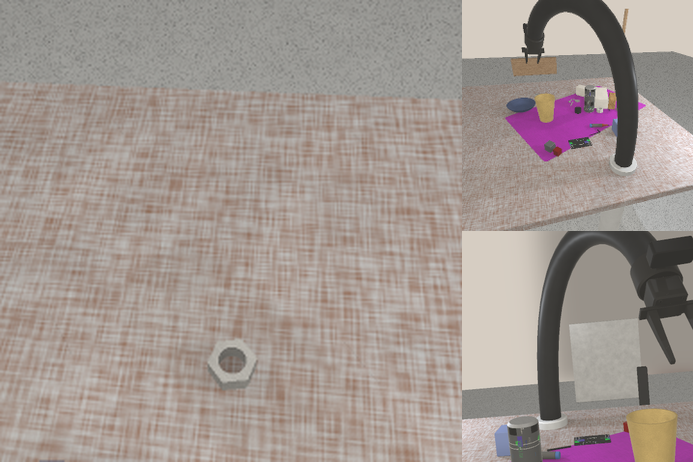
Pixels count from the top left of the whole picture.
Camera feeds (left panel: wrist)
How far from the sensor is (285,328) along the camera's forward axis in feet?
1.314

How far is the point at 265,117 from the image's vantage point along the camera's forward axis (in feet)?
1.648

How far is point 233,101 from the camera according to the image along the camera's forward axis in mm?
512

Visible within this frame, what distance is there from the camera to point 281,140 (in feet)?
1.603

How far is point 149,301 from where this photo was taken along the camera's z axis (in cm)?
41.0

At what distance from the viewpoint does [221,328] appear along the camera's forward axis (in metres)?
0.400

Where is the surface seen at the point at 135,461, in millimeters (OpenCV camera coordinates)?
(-54, 130, 353)

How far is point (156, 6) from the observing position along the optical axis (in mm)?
1720

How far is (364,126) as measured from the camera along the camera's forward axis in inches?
19.56

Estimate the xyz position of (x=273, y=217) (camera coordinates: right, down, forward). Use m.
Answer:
(0.029, -0.010, 0.448)

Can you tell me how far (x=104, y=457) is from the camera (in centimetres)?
35.4
